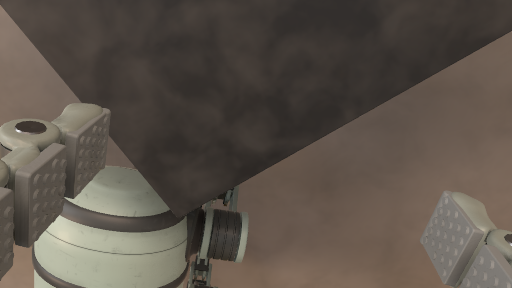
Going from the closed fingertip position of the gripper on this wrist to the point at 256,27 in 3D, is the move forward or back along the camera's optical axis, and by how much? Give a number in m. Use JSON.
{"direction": "forward", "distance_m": 0.239}

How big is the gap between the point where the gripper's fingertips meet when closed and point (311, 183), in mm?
1163

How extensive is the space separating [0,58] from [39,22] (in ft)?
3.087

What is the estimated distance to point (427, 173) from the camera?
126.9 cm

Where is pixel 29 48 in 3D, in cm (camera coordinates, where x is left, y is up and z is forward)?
(62.1, 26.2, 116.2)

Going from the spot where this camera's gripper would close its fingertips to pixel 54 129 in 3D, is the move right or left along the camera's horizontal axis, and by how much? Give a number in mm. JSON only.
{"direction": "left", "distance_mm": 62}

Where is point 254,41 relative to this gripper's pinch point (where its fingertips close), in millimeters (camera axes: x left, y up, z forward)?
(7, 107, 245)

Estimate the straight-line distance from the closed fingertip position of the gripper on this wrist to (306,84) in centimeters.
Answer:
27.1

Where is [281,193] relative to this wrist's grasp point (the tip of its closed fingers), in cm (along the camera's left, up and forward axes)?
(-7.3, -14.2, 116.4)

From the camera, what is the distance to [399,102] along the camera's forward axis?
1.186 m

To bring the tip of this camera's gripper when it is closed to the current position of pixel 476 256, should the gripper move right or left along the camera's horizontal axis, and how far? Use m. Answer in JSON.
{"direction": "right", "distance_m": 0.057}

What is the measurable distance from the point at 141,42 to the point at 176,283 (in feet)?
1.501

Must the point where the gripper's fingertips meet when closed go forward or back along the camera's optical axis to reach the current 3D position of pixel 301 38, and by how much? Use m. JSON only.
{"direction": "forward", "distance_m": 0.242}

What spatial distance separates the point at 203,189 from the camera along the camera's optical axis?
1.501ft

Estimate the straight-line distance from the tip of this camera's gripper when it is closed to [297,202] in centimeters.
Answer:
119.4

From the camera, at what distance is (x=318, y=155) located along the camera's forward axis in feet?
4.128

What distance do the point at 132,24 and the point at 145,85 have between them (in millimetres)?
58

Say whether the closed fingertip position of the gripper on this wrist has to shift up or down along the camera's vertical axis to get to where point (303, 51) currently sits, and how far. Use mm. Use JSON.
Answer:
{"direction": "up", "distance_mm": 98}

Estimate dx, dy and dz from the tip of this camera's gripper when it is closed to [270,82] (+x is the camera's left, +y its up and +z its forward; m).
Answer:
(-0.008, 0.071, 0.259)

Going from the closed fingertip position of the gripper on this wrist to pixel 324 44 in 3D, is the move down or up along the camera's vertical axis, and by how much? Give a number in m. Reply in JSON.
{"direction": "up", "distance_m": 0.104}
